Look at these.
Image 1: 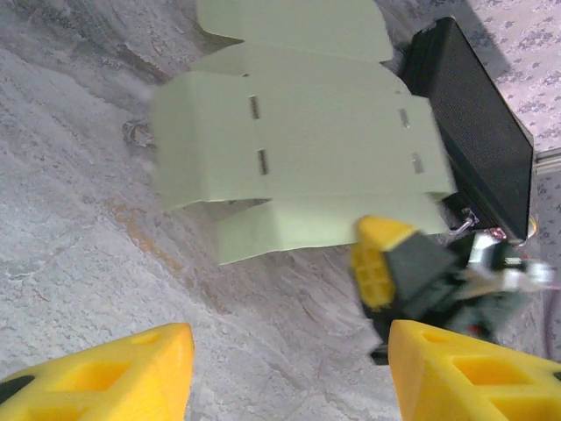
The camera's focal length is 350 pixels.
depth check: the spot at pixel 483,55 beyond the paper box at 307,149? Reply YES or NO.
YES
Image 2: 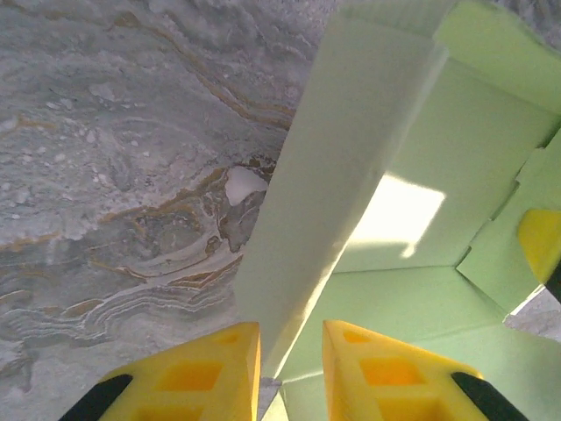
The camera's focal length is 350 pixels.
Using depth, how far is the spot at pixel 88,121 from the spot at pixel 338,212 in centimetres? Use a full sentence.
The spot at pixel 88,121 and the spot at pixel 338,212 sit about 12.9 centimeters from each other.
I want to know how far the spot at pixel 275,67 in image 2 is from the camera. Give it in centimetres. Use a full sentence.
In camera coordinates, the spot at pixel 275,67 in image 2 has a depth of 17.4 centimeters.
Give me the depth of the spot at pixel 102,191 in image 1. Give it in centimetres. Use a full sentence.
In camera coordinates, the spot at pixel 102,191 in image 1 has a depth of 23.3 centimeters.
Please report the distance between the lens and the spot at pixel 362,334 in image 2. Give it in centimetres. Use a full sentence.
The spot at pixel 362,334 in image 2 appears at a camera distance of 8.0 centimeters.
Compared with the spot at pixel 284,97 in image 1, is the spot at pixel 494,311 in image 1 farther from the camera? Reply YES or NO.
NO
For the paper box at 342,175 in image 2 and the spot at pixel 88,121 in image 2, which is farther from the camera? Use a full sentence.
Between the paper box at 342,175 in image 2 and the spot at pixel 88,121 in image 2, the greater distance from the camera belongs to the spot at pixel 88,121 in image 2.
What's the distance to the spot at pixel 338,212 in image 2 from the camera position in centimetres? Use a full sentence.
The spot at pixel 338,212 in image 2 lies at roughly 8.5 centimeters from the camera.
